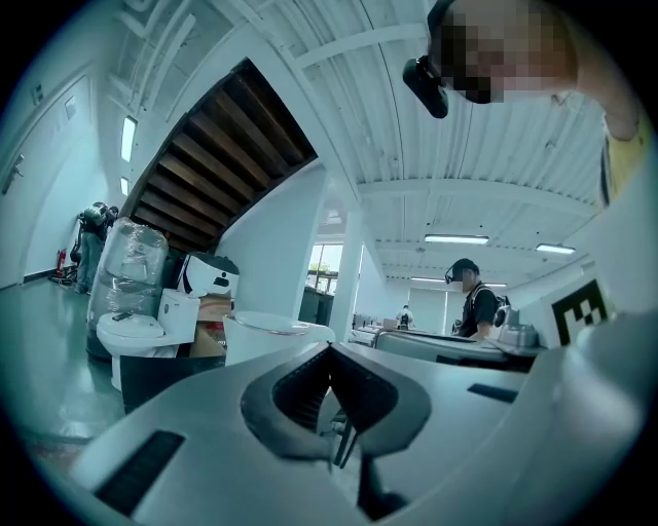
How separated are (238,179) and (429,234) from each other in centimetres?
307.0

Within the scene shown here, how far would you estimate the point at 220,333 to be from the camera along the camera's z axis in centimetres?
105.4

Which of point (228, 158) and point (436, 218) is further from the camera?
point (436, 218)

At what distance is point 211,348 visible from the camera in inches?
31.83

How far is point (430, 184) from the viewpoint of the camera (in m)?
1.591

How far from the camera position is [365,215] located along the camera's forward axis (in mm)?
2591

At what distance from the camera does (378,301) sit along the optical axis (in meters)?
4.151

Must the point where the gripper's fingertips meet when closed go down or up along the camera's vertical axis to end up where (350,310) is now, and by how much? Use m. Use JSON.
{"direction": "down", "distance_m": 0.575}

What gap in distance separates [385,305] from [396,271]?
1.031 metres

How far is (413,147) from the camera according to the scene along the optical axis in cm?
137.9

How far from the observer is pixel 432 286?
12.134ft

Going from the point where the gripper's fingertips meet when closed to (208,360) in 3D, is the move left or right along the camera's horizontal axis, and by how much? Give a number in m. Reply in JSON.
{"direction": "left", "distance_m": 0.471}

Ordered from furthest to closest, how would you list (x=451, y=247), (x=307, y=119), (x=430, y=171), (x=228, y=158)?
(x=451, y=247) > (x=430, y=171) > (x=228, y=158) > (x=307, y=119)

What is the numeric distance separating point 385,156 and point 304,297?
76.51 inches

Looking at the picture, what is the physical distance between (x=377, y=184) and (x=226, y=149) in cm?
193.9

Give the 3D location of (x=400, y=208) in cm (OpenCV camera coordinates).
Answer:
(126.4, -96.3, 244.4)

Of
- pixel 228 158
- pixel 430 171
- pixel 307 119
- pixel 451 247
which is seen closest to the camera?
pixel 307 119

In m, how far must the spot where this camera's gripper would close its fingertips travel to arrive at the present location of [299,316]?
1.641

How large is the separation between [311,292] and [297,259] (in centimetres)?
54.4

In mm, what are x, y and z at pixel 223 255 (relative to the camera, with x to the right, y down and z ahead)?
(-1547, -126, 2071)

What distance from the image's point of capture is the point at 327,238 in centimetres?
406.8

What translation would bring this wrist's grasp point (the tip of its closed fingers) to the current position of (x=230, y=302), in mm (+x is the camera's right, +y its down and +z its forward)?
(-853, 289, 1107)

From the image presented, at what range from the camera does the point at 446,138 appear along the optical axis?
1.129 metres

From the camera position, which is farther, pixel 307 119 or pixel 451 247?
pixel 451 247

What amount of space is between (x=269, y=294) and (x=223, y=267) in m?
0.540

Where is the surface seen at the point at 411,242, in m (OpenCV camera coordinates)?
(2.021, -0.497, 3.420)

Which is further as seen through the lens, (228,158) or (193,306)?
(228,158)
